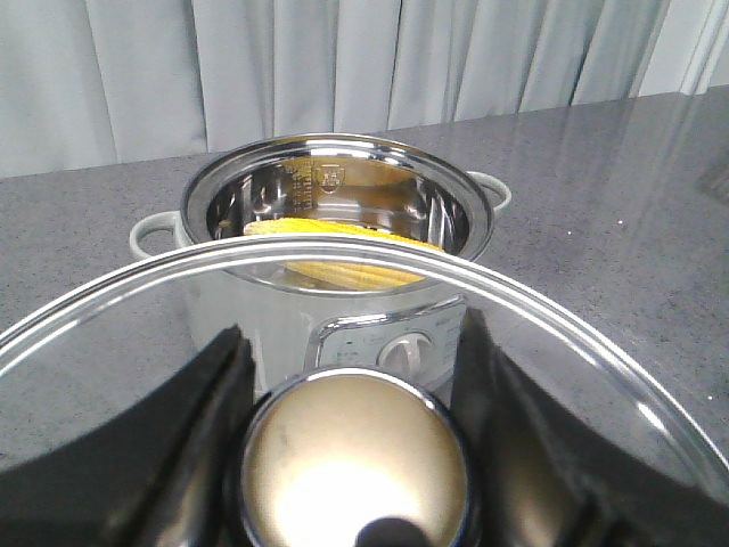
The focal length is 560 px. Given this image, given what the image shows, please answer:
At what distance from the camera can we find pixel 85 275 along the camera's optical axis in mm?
544

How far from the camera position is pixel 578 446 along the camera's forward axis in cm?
7.9

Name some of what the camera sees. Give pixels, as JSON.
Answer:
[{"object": "glass lid", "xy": [136, 343]}]

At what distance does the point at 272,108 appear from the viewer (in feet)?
2.575

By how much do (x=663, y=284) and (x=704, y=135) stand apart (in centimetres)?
50.6

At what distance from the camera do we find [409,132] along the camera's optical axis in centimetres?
89.2

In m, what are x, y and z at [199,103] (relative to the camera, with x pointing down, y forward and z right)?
(-0.189, 0.733, -0.216)

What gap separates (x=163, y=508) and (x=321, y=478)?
2.6 cm

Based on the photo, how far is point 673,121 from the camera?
3.302 feet

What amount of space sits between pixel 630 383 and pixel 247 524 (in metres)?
0.121

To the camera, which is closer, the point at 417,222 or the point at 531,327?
the point at 531,327

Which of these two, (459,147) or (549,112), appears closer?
(459,147)

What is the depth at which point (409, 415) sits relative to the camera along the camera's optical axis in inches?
3.91

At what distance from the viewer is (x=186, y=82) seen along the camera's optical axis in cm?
70.9

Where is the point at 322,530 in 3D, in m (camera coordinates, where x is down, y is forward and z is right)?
(0.042, 0.084, -0.006)

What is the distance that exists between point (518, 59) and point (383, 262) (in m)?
0.835

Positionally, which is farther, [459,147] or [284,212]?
[459,147]

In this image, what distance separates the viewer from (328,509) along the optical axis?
0.086 metres
